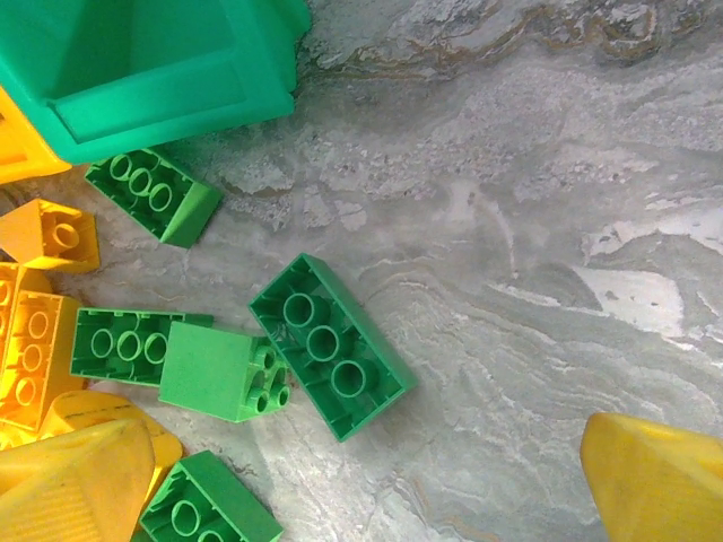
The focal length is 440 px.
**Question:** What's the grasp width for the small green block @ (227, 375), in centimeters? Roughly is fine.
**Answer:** ~3 cm

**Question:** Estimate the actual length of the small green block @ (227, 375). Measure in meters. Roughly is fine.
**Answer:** ~0.05 m

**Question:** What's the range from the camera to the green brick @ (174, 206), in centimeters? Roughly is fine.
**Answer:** ~20 cm

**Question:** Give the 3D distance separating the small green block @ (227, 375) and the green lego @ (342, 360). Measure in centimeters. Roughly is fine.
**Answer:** ~4 cm

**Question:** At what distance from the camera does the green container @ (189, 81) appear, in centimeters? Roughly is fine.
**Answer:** ~18 cm

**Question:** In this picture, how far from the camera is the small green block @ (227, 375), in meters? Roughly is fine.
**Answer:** ~0.16 m

